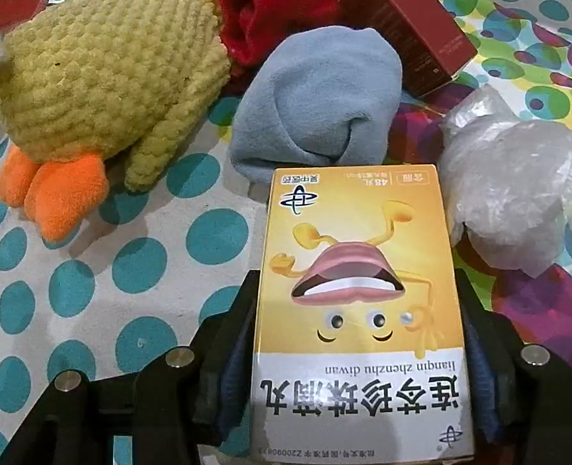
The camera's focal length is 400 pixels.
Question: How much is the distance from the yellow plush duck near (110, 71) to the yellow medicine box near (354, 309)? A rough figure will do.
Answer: 11 cm

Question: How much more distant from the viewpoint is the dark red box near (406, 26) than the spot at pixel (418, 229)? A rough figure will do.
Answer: 4 cm

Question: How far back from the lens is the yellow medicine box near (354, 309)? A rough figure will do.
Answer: 9 cm

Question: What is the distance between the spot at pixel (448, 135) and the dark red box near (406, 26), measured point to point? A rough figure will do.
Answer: 5 cm

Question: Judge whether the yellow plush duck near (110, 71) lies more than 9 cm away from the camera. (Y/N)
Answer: Y

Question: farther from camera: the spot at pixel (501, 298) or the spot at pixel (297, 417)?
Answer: the spot at pixel (501, 298)

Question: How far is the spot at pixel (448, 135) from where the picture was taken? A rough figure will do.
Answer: 13 cm

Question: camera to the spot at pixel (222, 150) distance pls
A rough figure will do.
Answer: 17 cm

